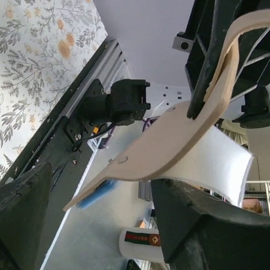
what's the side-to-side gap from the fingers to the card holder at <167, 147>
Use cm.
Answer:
Close to 3.5 centimetres right.
